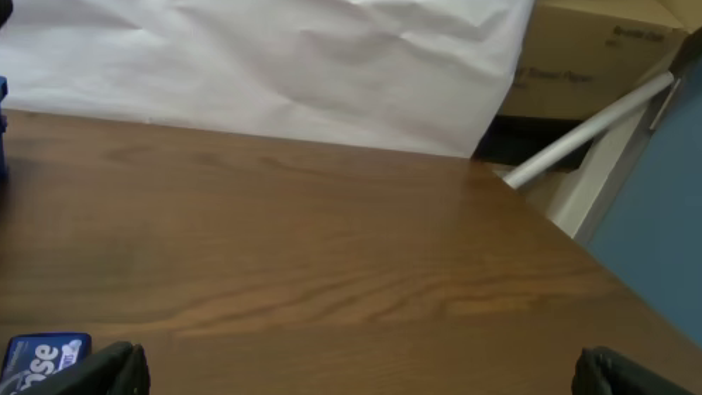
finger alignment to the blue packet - 17.7 centimetres left and 11.3 centimetres down
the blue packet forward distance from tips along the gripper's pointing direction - 10.2 centimetres
